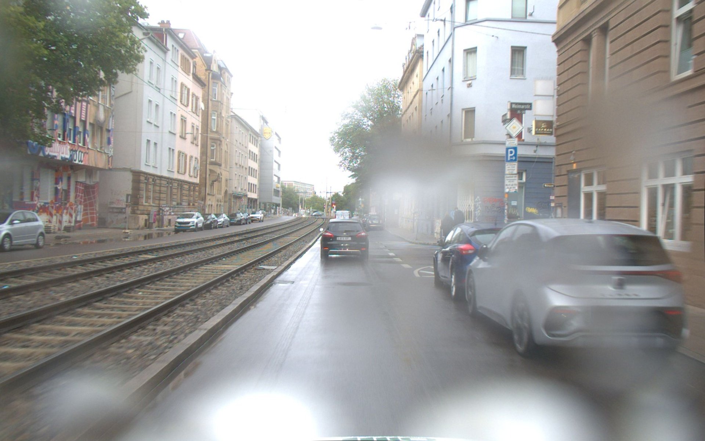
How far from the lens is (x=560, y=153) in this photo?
1733cm

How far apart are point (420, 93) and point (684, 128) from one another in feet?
136

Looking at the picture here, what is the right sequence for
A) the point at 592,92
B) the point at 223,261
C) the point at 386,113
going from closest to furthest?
the point at 592,92 < the point at 223,261 < the point at 386,113

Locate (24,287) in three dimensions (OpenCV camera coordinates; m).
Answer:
(-7.06, 1.42, 12.53)

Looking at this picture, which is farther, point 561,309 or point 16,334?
point 16,334

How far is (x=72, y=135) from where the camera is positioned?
127 feet

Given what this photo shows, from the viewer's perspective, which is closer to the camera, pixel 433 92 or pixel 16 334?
pixel 16 334

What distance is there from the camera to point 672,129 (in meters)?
11.5

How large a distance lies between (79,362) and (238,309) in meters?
3.62

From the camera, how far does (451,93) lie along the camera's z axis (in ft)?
118

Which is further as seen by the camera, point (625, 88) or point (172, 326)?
point (625, 88)

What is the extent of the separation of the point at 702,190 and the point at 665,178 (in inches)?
57.7

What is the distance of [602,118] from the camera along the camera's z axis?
14432 mm

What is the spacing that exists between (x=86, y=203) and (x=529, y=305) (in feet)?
144

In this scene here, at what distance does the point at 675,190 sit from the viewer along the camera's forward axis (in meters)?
11.8

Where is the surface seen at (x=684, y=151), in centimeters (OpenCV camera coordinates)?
(605, -115, 1098)

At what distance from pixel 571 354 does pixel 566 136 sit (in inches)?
471

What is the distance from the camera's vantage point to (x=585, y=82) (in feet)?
52.2

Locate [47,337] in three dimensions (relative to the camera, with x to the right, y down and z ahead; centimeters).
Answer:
(-392, 145, 746)

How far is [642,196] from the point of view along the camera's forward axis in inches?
497

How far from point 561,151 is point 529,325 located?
38.2ft

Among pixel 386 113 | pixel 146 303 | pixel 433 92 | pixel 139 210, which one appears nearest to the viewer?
pixel 146 303

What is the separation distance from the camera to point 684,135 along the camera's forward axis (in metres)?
11.0
